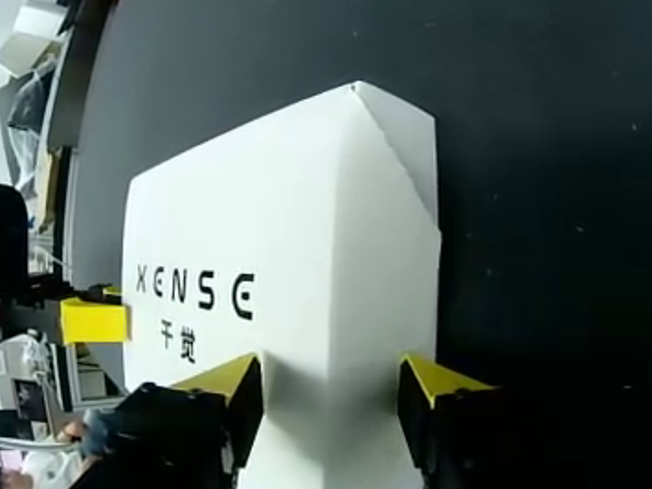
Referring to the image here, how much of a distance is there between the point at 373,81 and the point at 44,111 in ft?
9.838

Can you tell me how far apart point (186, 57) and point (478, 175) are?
28.1 cm

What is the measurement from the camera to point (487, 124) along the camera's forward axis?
0.379 feet

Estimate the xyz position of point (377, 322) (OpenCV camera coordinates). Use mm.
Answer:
(14, 22, 105)

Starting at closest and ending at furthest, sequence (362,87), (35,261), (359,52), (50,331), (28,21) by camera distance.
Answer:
(362,87) → (359,52) → (50,331) → (35,261) → (28,21)

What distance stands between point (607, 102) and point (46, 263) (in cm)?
159.3

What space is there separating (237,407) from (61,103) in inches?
78.44

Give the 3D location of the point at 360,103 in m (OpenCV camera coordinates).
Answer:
(0.010, -0.041, 0.109)

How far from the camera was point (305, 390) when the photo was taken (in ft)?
0.337

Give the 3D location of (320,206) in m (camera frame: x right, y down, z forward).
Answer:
(-0.001, -0.010, 0.105)

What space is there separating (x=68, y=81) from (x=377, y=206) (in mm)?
2031

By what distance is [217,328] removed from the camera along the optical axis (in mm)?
137

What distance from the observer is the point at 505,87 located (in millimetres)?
110

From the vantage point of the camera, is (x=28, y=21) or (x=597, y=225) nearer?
(x=597, y=225)

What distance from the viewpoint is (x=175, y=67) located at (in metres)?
0.308

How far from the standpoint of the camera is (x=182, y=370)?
0.513ft

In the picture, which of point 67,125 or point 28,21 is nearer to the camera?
point 67,125

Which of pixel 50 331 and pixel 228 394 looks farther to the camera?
pixel 50 331

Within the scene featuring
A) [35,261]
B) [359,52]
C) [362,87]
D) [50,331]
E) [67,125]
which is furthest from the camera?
[67,125]

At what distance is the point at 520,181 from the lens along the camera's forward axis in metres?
0.108

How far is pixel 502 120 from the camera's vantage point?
0.112 metres

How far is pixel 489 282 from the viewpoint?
11.5 centimetres

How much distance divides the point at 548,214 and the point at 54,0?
147.87 inches
